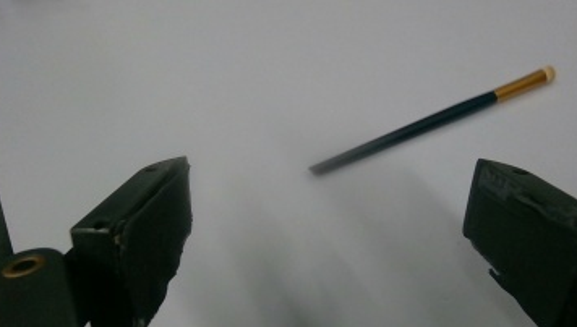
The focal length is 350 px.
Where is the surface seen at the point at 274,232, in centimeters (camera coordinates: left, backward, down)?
(0.6, -15.8, 3.1)

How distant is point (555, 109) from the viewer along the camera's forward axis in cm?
18.6

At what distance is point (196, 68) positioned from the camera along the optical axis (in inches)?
8.95

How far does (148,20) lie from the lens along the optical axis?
0.264 metres

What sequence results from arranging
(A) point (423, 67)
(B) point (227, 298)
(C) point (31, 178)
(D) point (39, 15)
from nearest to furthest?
(B) point (227, 298)
(C) point (31, 178)
(A) point (423, 67)
(D) point (39, 15)

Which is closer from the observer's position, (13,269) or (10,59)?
(13,269)

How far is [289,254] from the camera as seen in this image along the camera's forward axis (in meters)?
0.151

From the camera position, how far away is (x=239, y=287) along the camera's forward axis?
0.475 feet

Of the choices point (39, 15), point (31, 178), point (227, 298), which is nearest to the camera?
point (227, 298)

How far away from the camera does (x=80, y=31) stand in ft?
0.861

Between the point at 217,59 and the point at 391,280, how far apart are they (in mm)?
171

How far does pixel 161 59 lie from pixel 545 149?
0.231 metres

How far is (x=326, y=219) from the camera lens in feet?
0.524

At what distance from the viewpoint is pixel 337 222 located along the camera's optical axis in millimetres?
158

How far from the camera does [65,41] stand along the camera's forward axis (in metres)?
0.256

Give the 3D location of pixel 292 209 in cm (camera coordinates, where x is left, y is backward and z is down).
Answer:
(-0.2, -16.3, 2.1)

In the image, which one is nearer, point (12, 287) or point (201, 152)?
point (12, 287)

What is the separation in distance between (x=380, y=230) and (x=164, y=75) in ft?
0.538

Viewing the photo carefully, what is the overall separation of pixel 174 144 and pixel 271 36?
0.105m

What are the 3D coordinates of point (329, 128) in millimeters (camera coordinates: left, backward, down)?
(-22, -190, -19)

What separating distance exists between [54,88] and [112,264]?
212 mm

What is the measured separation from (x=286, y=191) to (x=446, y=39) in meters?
0.151

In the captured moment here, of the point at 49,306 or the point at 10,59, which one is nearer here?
the point at 49,306
